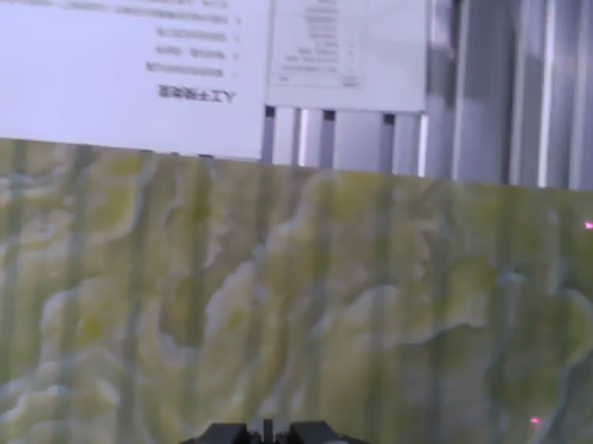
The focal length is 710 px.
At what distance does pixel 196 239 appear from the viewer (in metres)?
0.455

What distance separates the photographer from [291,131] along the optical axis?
458 mm

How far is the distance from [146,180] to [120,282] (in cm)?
6.7

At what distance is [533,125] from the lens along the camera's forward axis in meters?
0.454

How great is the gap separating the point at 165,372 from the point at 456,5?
11.73 inches

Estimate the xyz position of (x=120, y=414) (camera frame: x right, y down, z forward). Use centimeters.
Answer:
(-11.1, 12.2, 44.9)

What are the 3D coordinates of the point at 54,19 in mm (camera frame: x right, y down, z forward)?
(-159, -133, 471)

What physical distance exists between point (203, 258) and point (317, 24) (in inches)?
6.60

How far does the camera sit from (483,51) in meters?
0.458

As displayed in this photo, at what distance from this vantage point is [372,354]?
17.55 inches

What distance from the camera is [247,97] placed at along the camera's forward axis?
1.513 ft

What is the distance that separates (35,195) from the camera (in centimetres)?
46.2

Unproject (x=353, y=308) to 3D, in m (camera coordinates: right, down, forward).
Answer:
(0.036, 0.055, 0.448)

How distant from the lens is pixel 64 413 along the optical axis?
1.478 feet

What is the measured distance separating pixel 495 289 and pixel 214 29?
0.803 feet

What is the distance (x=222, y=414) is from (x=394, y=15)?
27.7 centimetres

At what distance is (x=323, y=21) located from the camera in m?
0.464

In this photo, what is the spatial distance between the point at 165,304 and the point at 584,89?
0.974 ft
